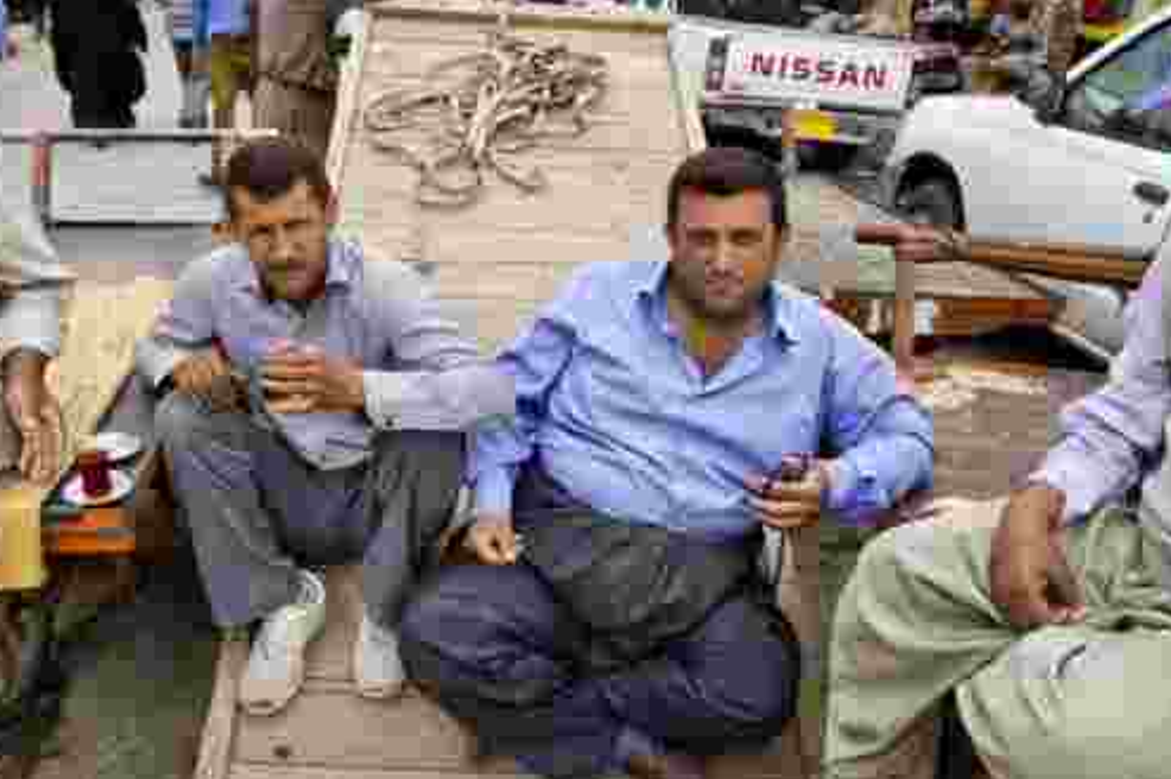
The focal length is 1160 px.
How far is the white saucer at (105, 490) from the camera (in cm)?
249.8
